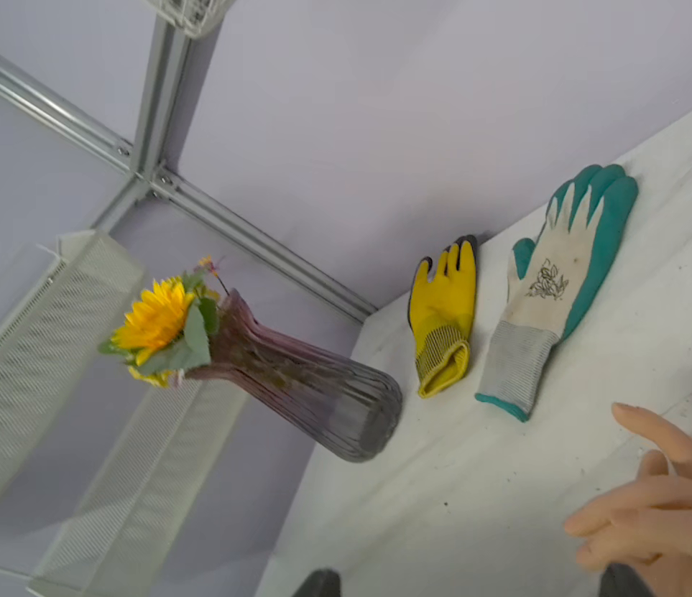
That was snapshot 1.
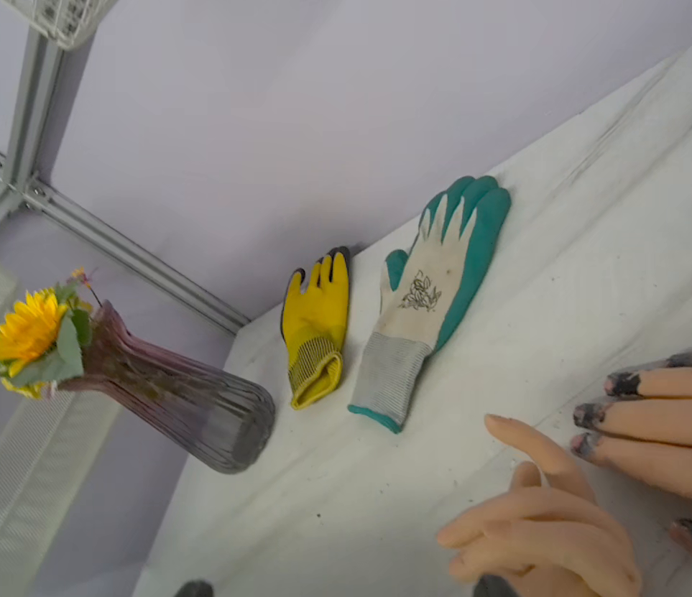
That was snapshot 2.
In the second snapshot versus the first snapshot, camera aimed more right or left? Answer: right
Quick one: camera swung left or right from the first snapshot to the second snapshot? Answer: right
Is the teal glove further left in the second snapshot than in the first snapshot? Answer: yes
